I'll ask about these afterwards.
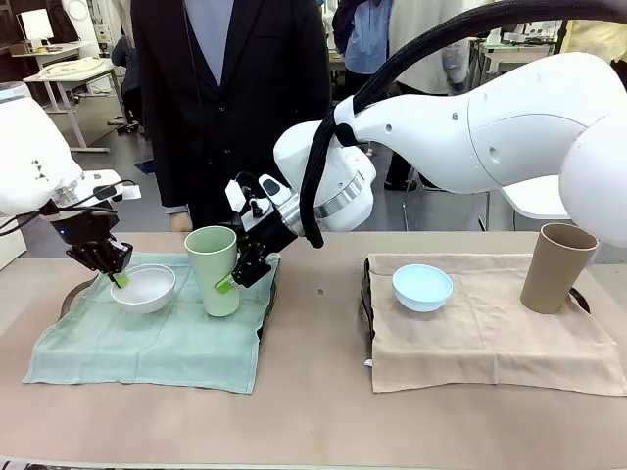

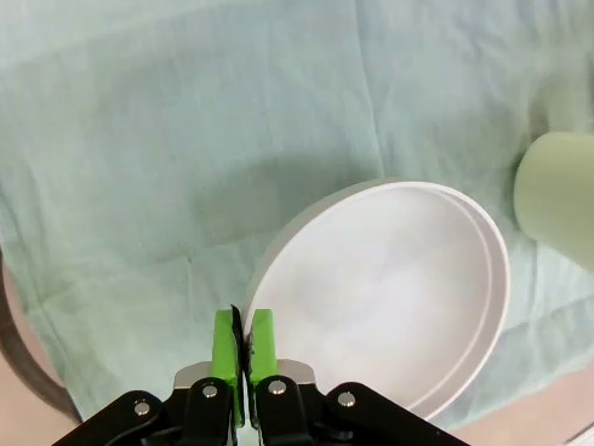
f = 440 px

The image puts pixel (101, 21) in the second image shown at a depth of seventeen centimetres.
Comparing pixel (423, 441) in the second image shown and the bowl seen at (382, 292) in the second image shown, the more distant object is the bowl seen at (382, 292) in the second image shown.
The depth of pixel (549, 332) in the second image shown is twenty-eight centimetres.
